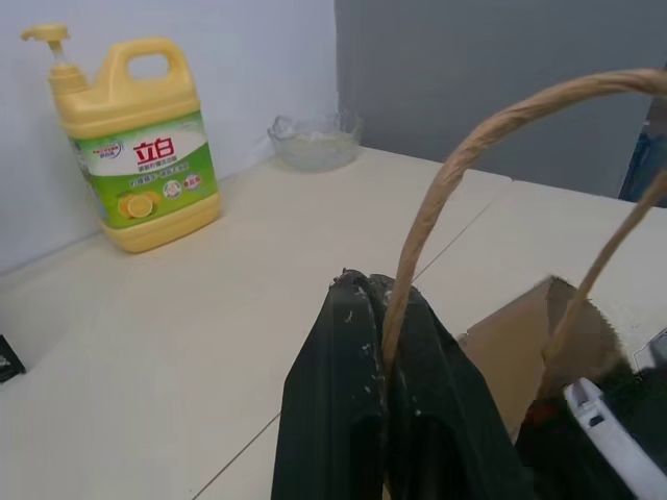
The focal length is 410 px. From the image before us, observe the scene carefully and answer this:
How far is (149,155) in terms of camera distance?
464 mm

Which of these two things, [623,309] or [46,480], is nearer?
[46,480]

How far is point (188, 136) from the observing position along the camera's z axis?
1.606 feet

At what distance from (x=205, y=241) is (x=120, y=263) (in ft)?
0.35

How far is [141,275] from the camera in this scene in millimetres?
478

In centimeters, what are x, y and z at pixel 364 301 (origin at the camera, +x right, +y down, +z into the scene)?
(0.6, 0.9, 7.4)

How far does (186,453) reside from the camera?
284 mm

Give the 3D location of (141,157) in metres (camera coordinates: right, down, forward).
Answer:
(-0.216, -0.104, 0.459)

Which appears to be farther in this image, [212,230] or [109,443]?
[212,230]

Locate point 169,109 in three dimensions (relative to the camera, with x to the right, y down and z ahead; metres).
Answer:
(-0.186, -0.159, 0.463)

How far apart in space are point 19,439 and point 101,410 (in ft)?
0.19

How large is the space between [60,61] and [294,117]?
44.5cm

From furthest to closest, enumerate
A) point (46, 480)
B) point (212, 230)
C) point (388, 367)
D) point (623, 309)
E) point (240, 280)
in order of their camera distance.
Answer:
point (212, 230) > point (240, 280) > point (623, 309) > point (46, 480) > point (388, 367)

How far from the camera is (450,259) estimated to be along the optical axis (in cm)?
45.3

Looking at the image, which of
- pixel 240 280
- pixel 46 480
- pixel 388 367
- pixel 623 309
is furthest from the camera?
pixel 240 280

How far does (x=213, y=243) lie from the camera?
530 mm

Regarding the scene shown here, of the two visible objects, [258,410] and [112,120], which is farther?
[112,120]

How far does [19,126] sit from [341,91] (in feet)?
1.88

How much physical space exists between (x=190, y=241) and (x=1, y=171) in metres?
0.23

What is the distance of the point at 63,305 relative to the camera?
0.44 metres

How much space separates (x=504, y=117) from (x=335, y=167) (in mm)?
663

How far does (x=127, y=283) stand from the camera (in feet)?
1.53

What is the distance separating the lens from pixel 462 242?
0.48 metres
